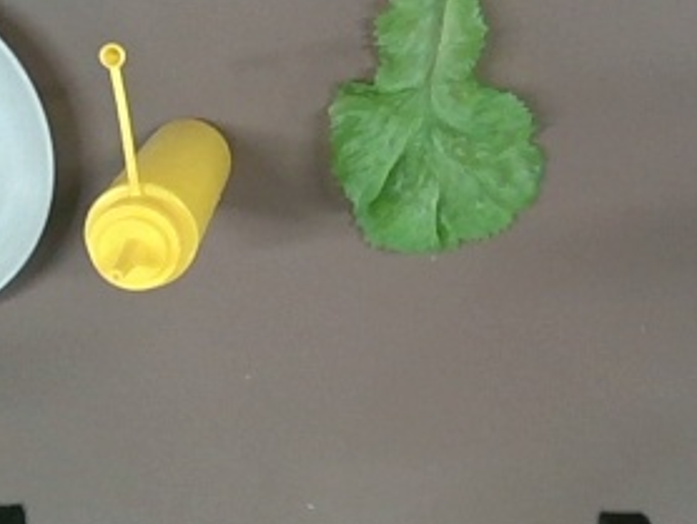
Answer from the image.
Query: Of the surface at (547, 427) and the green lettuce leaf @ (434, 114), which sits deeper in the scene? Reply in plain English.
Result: Probably the surface at (547, 427).
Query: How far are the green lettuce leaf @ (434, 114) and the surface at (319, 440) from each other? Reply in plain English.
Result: I'd say 21.8 centimetres.
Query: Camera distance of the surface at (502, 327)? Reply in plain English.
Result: 57.8 centimetres.
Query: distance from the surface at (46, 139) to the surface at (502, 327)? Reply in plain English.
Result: Looks like 27.9 centimetres.
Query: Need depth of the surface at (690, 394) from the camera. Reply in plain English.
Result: The surface at (690, 394) sits about 59.1 centimetres away.
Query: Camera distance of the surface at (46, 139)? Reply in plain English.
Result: Roughly 52.0 centimetres from the viewpoint.
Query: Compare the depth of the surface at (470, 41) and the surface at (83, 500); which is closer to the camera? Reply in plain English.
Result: The surface at (470, 41) is closer to the camera.
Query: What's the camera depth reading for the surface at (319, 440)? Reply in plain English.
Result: Estimated at 60.6 centimetres.
